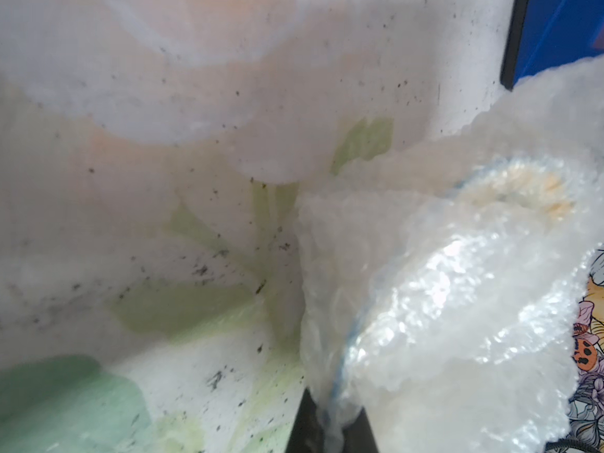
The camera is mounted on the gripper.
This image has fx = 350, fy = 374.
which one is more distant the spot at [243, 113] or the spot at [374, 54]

The spot at [374, 54]

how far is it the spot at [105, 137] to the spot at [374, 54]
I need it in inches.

Around 3.6 inches

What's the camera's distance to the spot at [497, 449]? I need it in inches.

Around 4.9 inches

